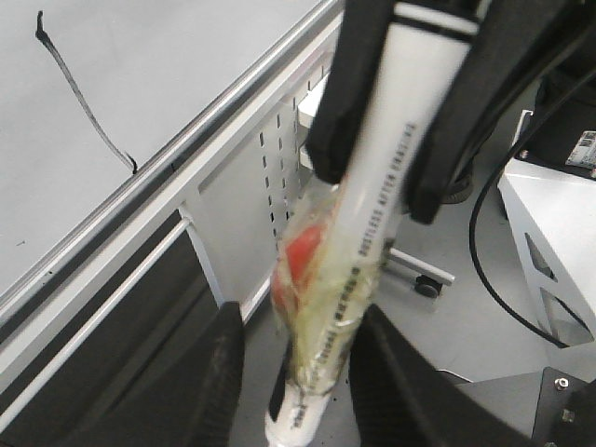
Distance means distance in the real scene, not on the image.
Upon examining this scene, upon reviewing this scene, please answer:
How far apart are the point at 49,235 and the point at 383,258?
32.0cm

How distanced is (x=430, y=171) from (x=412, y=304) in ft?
4.004

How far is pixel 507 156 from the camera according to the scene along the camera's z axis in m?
0.479

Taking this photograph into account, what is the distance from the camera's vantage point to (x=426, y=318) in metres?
1.215

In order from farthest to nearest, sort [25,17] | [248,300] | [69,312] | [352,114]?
[248,300], [69,312], [25,17], [352,114]

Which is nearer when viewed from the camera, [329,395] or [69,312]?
[329,395]

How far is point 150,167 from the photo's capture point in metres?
0.410

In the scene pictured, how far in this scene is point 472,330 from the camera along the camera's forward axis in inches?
47.01

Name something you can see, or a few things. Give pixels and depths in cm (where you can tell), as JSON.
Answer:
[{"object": "caster wheel", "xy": [428, 287], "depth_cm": 121.9}, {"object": "marker", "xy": [400, 140], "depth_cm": 8.8}, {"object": "white cabinet", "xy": [549, 242], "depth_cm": 46.2}, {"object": "black cable", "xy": [478, 264]}]

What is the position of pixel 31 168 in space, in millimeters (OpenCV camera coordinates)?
(-179, -24, 311)

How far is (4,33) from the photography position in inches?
10.42

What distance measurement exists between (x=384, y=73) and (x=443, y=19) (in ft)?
0.044

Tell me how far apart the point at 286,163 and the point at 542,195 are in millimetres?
347

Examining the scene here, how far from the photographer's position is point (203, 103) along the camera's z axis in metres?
0.446

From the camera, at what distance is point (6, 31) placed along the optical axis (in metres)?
0.265

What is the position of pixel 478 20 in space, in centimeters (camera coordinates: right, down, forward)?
(3.3, -3.4, 8.4)

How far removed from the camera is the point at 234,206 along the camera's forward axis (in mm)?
589

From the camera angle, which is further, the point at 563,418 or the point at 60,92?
the point at 563,418
